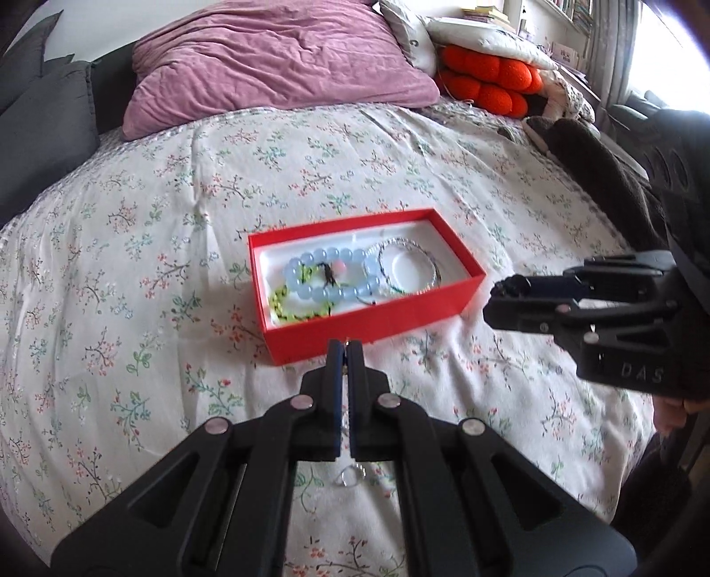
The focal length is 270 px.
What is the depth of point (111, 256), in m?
0.24
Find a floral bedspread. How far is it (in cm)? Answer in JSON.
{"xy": [132, 337], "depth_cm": 18.8}
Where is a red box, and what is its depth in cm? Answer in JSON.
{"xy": [289, 343], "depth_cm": 17.8}
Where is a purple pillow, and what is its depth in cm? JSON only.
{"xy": [319, 47], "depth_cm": 48.2}
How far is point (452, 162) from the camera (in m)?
0.42
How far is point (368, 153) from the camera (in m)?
0.39
